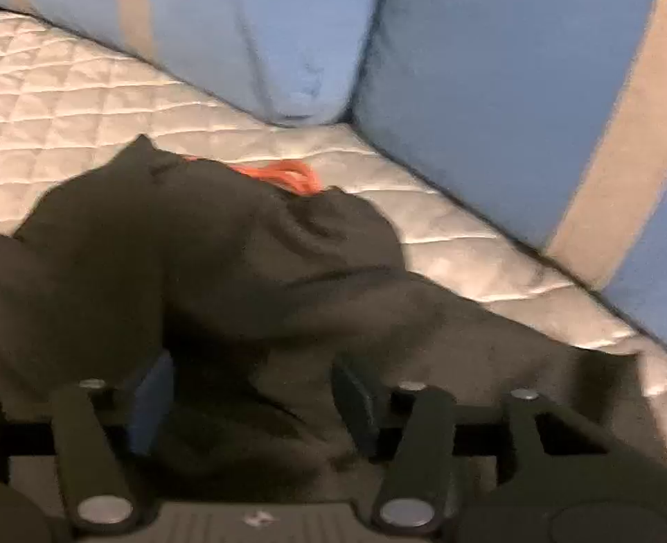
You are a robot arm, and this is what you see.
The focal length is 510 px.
Pick the farther one: point column 17, row 138 or point column 130, row 220.
A. point column 17, row 138 B. point column 130, row 220
Answer: A
Does point column 107, row 263 or point column 154, row 53 sit farther from the camera?
A. point column 107, row 263 B. point column 154, row 53
Answer: B
How far does point column 660, row 329 lie from the point of view of this shot?
A. 7.1 inches B. 4.6 inches C. 10.8 inches D. 3.0 inches
Answer: C
Q: distance between point column 154, row 53 and point column 130, row 220?
A. 9.2 inches B. 4.2 inches C. 1.9 inches D. 0.9 inches
Answer: A
Check whether point column 91, row 474 lies at a greater depth than point column 588, row 170.
A. Yes B. No
Answer: B
